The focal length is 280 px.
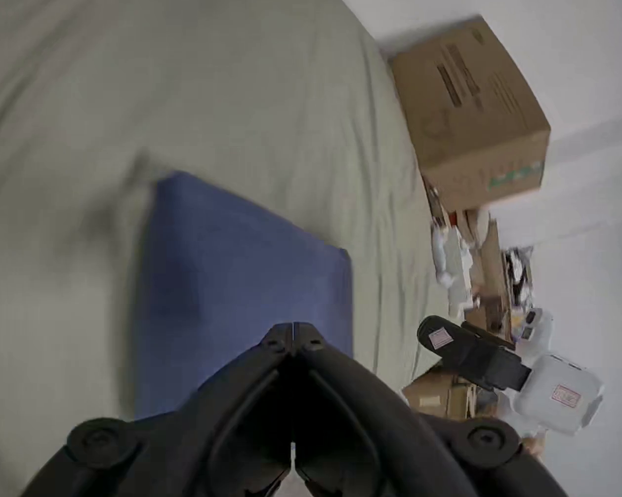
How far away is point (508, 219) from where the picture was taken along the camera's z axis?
2.29 m

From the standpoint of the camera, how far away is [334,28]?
21.83 inches

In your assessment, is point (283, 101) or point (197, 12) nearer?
point (197, 12)

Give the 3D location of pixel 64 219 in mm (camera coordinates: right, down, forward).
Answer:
(-142, -11, 121)

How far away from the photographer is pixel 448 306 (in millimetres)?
881

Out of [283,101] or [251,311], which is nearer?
[251,311]

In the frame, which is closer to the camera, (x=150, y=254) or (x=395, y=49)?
(x=150, y=254)

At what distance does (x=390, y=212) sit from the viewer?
20.84 inches

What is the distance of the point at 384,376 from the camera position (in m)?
0.40

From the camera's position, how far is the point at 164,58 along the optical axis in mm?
182

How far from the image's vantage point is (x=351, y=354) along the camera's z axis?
33.5 cm

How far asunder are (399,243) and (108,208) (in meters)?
0.51

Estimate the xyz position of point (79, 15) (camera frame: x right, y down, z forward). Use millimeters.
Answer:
(-181, -177, 113)

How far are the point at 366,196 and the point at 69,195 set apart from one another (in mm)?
404

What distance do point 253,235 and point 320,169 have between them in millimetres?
155

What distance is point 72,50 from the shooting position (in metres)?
0.12

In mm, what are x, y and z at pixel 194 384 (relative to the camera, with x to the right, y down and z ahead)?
(-79, 99, 174)

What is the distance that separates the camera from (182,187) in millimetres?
188

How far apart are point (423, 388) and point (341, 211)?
4.262 feet

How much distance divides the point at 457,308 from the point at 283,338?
956mm

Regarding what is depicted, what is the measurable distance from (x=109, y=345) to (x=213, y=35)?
30.7cm

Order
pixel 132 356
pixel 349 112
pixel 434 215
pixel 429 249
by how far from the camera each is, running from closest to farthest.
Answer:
pixel 132 356 < pixel 349 112 < pixel 429 249 < pixel 434 215

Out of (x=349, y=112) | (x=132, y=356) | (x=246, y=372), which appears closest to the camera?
(x=246, y=372)
